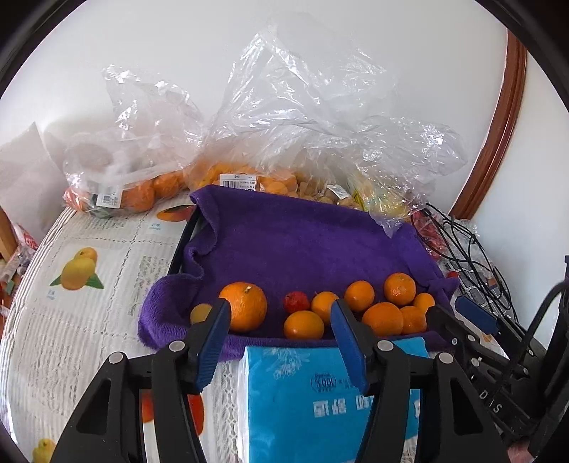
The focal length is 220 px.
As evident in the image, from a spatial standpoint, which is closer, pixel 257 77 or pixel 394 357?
pixel 394 357

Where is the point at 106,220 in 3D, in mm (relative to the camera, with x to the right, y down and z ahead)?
(-250, -39, 238)

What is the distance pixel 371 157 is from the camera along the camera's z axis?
0.820ft

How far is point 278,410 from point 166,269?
0.181 meters

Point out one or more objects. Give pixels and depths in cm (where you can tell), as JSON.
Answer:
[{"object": "large orange", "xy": [244, 305], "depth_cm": 16.6}, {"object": "small red fruit", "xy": [296, 301], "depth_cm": 19.7}, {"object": "blue tissue pack", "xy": [306, 399], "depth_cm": 10.4}, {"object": "fruit-print tablecloth", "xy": [89, 271]}, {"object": "small yellowish fruit", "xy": [200, 312], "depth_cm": 16.7}]

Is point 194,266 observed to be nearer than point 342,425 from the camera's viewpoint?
No

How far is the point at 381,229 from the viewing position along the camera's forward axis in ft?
1.086

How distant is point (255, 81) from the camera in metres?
0.153

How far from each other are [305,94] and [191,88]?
286mm

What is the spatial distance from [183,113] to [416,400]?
1.022 feet

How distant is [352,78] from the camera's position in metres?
0.205

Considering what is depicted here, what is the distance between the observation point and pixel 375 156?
0.245 m

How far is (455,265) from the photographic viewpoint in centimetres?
31.1

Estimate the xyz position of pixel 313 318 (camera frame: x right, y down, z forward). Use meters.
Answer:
(0.027, 0.060, 0.177)

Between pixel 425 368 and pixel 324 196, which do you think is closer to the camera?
pixel 425 368

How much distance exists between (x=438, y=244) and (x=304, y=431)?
377 mm

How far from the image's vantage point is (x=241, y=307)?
0.165m

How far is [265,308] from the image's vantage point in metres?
0.181
